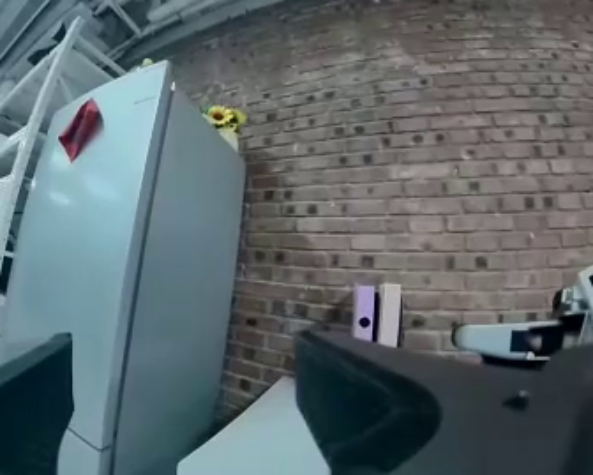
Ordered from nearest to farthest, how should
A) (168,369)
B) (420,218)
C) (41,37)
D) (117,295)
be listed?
1. (117,295)
2. (168,369)
3. (420,218)
4. (41,37)

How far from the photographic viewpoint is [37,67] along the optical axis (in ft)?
2.122

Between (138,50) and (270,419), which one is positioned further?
(138,50)

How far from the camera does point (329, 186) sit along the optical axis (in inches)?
39.32

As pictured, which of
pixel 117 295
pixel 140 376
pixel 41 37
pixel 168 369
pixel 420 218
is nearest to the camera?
pixel 117 295

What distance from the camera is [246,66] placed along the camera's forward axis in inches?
46.39

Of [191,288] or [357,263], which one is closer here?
[191,288]

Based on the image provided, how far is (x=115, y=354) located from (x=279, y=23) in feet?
5.182

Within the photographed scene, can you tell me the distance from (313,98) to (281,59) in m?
0.301

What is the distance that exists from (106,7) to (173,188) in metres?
1.611

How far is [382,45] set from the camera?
103.1cm

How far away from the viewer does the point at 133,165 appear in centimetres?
44.7

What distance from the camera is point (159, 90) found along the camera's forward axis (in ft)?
1.541

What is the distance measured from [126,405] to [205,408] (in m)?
0.416

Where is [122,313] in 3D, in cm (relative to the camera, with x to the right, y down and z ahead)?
(-30.8, 15.5, 41.9)

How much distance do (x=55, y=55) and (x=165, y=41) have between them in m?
0.997

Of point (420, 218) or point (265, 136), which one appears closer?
point (420, 218)

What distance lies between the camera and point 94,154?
0.478 m

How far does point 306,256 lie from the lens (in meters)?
0.977

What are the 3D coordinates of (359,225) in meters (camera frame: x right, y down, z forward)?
(0.213, -0.040, 0.957)

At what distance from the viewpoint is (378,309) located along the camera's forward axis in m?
0.694

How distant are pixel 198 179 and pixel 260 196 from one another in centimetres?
40.8

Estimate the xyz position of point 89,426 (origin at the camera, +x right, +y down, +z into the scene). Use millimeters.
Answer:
(-361, 400, 370)
